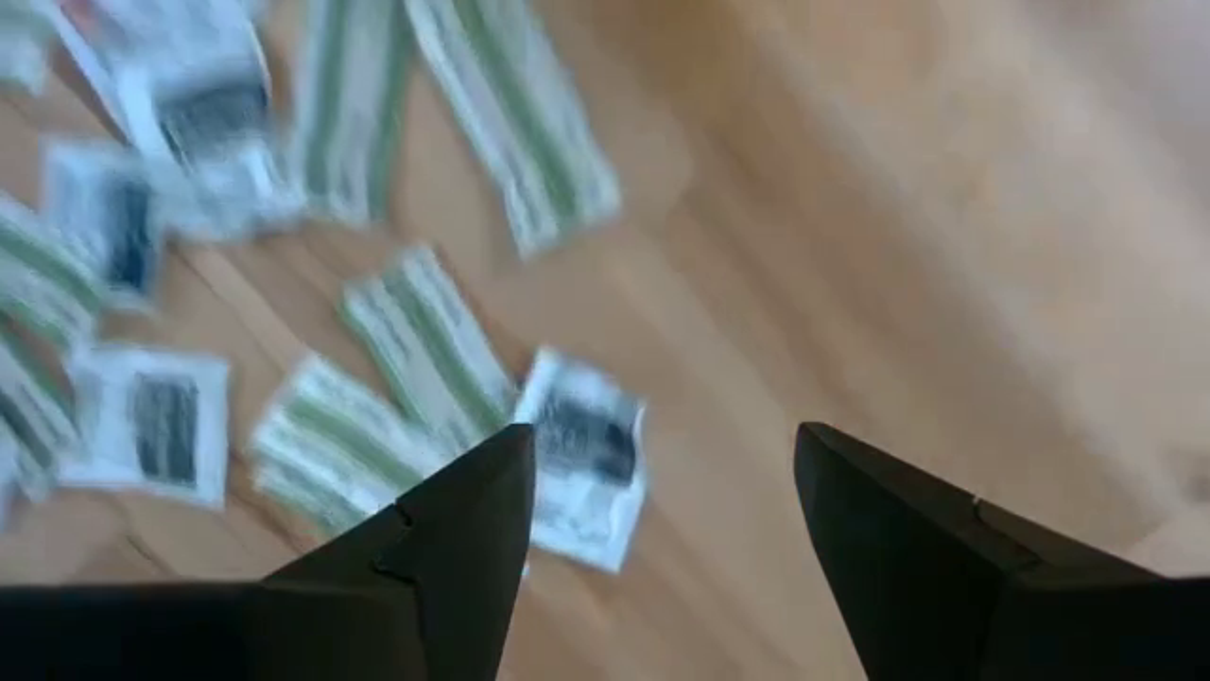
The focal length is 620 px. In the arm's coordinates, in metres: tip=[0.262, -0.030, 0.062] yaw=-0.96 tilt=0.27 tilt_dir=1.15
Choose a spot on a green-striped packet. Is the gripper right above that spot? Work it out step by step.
Green-striped packet: pixel (481, 36)
Spot straight below the gripper: (685, 370)
Offset right in the image ~ -0.060 m
Offset up in the image ~ 0.096 m
Image right, in the arm's axes = (cos(yaw), sin(yaw)) = (cos(-0.96), sin(-0.96)) = (0.574, -0.819)
Image up, in the arm's axes = (-sin(yaw), cos(yaw)) = (0.819, 0.574)
Move = offset right * image right + offset up * image up = -0.060 * (0.574, -0.819) + 0.096 * (0.819, 0.574) = (0.044, 0.104) m
New position = tip + move = (0.262, -0.030) + (0.044, 0.104) = (0.306, 0.074) m
Distance to move = sqrt(0.044**2 + 0.104**2) = 0.113 m
Lined up (within 0.02 m)? 0.113 >= 0.02, so no
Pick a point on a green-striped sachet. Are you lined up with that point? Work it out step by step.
Green-striped sachet: pixel (409, 318)
Spot straight below the gripper: (685, 370)
Offset right in the image ~ -0.084 m
Offset up in the image ~ 0.015 m
Image right, in the arm's axes = (cos(yaw), sin(yaw)) = (cos(-0.96), sin(-0.96)) = (0.574, -0.819)
Image up, in the arm's axes = (-sin(yaw), cos(yaw)) = (0.819, 0.574)
Move = offset right * image right + offset up * image up = -0.084 * (0.574, -0.819) + 0.015 * (0.819, 0.574) = (-0.036, 0.077) m
New position = tip + move = (0.262, -0.030) + (-0.036, 0.077) = (0.226, 0.047) m
Distance to move = sqrt((-0.036)**2 + 0.077**2) = 0.085 m
Lined up (within 0.02 m)? 0.085 >= 0.02, so no
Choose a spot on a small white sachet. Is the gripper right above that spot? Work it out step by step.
Small white sachet: pixel (581, 413)
Spot straight below the gripper: (685, 370)
Offset right in the image ~ -0.031 m
Offset up in the image ~ -0.013 m
Image right, in the arm's axes = (cos(yaw), sin(yaw)) = (cos(-0.96), sin(-0.96)) = (0.574, -0.819)
Image up, in the arm's axes = (-sin(yaw), cos(yaw)) = (0.819, 0.574)
Move = offset right * image right + offset up * image up = -0.031 * (0.574, -0.819) + (-0.013) * (0.819, 0.574) = (-0.028, 0.018) m
New position = tip + move = (0.262, -0.030) + (-0.028, 0.018) = (0.234, -0.012) m
Distance to move = sqrt((-0.028)**2 + 0.018**2) = 0.033 m
Lined up (within 0.02 m)? 0.033 >= 0.02, so no
